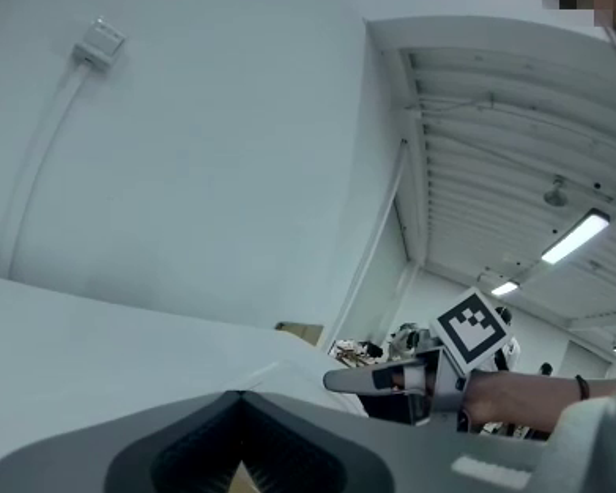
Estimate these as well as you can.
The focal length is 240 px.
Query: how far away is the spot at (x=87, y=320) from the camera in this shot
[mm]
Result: 272 mm
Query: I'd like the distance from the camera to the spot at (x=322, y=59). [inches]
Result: 35.9 in
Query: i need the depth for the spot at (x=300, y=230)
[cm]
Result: 108.7 cm
